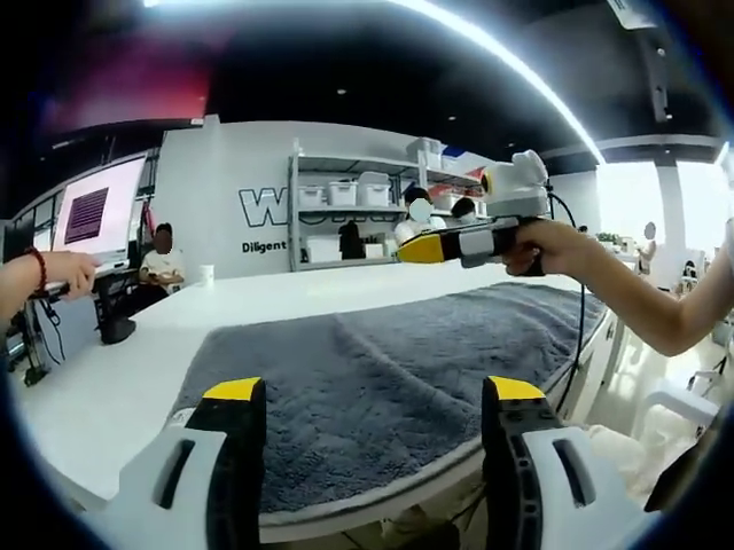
### The dark grey towel at pixel (x=379, y=378) is how far from the camera? Tell me briefly.
Estimated at 197 mm.

### The cup at pixel (x=205, y=275) is how far from the camera? Tell me briefly.
Estimated at 835 mm.

### The point at (x=311, y=261) is how far from the camera? Tell me briefly.
Estimated at 2438 mm.

